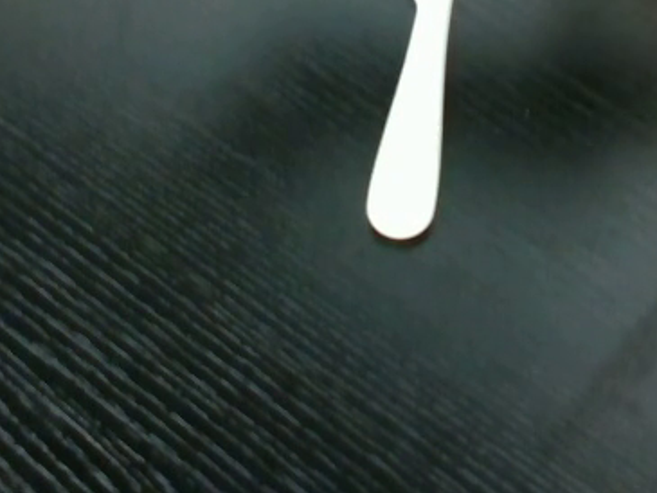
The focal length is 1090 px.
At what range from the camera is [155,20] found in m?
0.409

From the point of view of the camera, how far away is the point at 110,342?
1.178 feet

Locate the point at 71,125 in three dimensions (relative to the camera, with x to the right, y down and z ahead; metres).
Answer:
(-0.092, -0.043, 0.392)

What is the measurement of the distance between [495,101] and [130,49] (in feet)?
0.444

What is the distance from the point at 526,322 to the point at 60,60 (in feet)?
0.636

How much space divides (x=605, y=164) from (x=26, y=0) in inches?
8.78

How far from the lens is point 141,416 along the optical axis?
34.9 cm

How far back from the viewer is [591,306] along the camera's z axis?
1.161ft

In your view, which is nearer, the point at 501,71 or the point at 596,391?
the point at 596,391

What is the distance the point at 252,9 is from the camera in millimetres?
408

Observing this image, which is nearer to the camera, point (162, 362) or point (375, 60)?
point (162, 362)

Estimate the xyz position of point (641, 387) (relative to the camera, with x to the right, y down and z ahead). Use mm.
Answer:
(98, 44, 342)

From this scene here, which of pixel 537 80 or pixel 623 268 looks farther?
pixel 537 80

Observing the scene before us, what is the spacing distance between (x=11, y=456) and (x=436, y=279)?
145 mm

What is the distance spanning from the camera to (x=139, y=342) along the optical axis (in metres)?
0.358

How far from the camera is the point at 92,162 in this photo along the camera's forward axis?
38.6cm

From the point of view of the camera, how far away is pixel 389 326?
355mm

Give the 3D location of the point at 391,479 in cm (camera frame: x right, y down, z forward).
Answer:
(1.9, 7.1, 33.6)

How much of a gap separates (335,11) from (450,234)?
100 mm

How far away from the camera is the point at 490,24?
40.0 cm

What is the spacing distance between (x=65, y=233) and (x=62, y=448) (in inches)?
2.90
